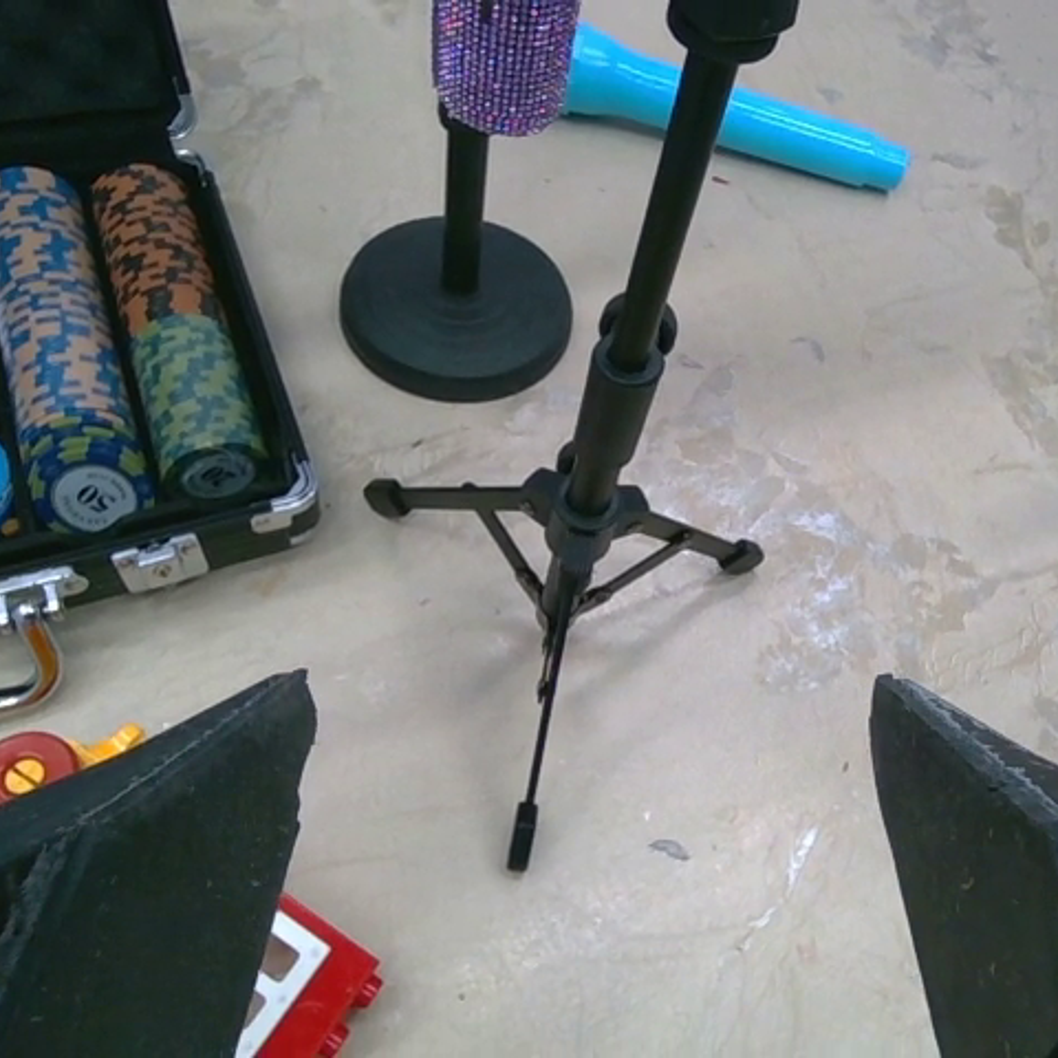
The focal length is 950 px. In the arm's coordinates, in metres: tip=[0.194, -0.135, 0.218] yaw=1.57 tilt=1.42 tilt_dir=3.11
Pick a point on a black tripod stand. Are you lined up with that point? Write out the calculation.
Black tripod stand: pixel (571, 497)
Spot straight below the gripper: (506, 938)
Offset right in the image ≈ 0.005 m
Offset up in the image ≈ 0.111 m
Image right, in the arm's axes = (cos(yaw), sin(yaw)) = (cos(1.57), sin(1.57)) = (0.001, 1.000)
Image up, in the arm's axes = (-sin(yaw), cos(yaw)) = (-1.000, 0.001)
Move = offset right * image right + offset up * image up = 0.005 * (0.001, 1.000) + 0.111 * (-1.000, 0.001) = (-0.111, 0.005) m
Target = tip + move = (0.194, -0.135) + (-0.111, 0.005) = (0.083, -0.130) m
Distance to move = sqrt((-0.111)^2 + 0.005^2) = 0.111 m
Lined up (within 0.02 m)? 0.111 >= 0.02, so no
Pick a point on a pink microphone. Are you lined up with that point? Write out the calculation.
Pink microphone: pixel (494, 78)
Spot straight below the gripper: (506, 938)
Offset right in the image ≈ -0.030 m
Offset up in the image ≈ 0.182 m
Image right, in the arm's axes = (cos(yaw), sin(yaw)) = (cos(1.57), sin(1.57)) = (0.001, 1.000)
Image up, in the arm's axes = (-sin(yaw), cos(yaw)) = (-1.000, 0.001)
Move = offset right * image right + offset up * image up = -0.030 * (0.001, 1.000) + 0.182 * (-1.000, 0.001) = (-0.182, -0.030) m
Target = tip + move = (0.194, -0.135) + (-0.182, -0.030) = (0.012, -0.165) m
Distance to move = sqrt((-0.182)^2 + (-0.030)^2) = 0.184 m
Lined up (within 0.02 m)? 0.184 >= 0.02, so no
